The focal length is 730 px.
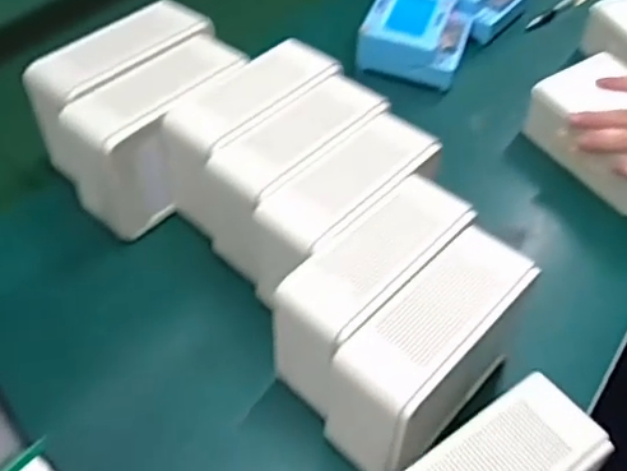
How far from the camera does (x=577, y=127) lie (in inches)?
24.08

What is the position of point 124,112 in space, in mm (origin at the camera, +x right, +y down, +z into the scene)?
(-132, -86, 516)

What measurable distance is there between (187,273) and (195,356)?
0.225 feet

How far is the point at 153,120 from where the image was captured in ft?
1.672

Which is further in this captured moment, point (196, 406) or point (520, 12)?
point (520, 12)

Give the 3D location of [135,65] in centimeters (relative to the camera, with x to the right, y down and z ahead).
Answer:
(-13.3, -12.8, 54.9)

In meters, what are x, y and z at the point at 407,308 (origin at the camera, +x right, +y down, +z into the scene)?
(0.055, 0.042, 0.423)

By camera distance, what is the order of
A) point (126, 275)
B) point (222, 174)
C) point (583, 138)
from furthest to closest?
point (583, 138)
point (126, 275)
point (222, 174)

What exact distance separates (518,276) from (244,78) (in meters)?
0.248

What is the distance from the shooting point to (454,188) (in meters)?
0.710

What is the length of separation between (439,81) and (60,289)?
1.276 ft

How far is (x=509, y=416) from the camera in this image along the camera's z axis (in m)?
0.369

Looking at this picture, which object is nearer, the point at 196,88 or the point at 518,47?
the point at 196,88

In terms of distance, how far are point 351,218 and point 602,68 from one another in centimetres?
32.2

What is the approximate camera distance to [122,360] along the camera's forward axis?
20.24 inches

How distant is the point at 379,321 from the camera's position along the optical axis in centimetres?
41.6

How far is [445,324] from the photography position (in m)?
0.415

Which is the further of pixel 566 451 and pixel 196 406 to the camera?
pixel 196 406

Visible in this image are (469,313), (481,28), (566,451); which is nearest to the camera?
(566,451)

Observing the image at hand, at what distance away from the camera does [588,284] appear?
0.644 metres

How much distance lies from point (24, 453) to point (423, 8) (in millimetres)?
536

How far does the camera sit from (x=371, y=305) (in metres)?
0.422

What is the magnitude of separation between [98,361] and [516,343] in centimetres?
37.3
